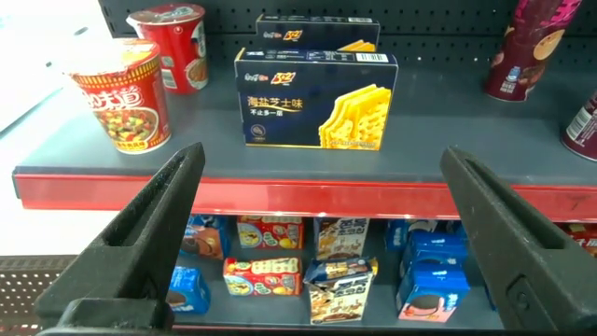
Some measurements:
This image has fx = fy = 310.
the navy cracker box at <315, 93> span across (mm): 102
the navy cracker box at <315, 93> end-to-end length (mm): 153
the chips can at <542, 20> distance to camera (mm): 373
